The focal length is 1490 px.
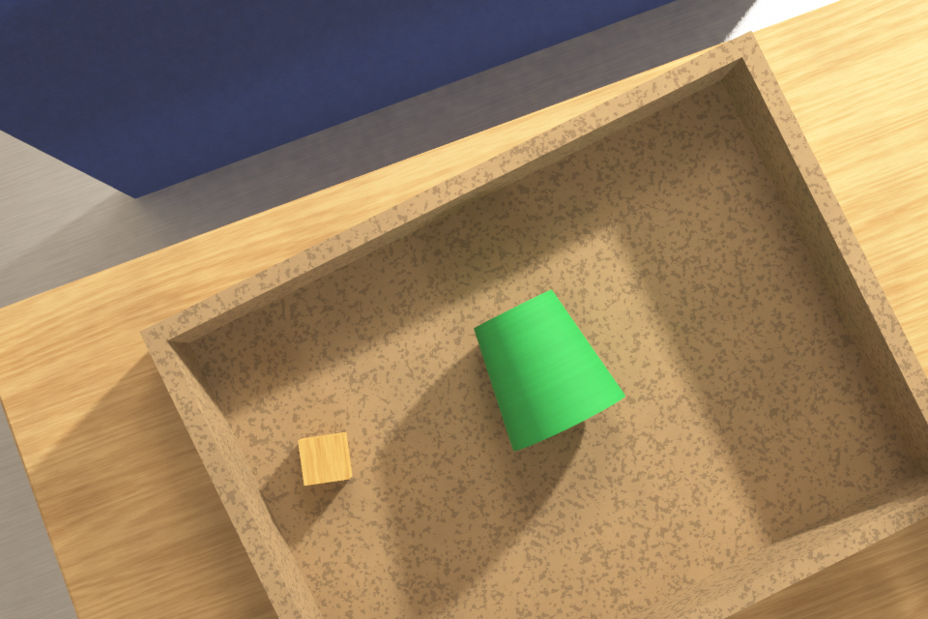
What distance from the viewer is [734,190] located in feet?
3.099

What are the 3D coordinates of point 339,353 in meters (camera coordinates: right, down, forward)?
(-0.078, 0.028, 0.940)

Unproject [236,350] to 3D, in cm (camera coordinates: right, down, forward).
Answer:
(-14.4, 2.6, 94.0)

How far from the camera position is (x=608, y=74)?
5.772 feet

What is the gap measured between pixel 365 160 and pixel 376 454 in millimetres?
862

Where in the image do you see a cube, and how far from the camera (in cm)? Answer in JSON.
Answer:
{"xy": [325, 458], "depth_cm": 91.0}

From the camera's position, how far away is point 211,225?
175.2 centimetres

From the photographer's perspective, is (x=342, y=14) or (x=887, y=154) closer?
(x=887, y=154)

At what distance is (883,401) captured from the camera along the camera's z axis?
37.00 inches

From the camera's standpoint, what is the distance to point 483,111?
1.757 metres

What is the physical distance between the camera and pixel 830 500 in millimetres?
937

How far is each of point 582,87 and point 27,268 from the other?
687mm

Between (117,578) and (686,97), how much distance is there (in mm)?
472

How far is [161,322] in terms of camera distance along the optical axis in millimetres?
869

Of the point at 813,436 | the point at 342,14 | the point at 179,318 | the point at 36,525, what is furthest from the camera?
the point at 36,525

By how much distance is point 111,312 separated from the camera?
94.4 cm

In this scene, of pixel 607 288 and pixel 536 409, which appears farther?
pixel 607 288

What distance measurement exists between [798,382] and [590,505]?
0.502ft
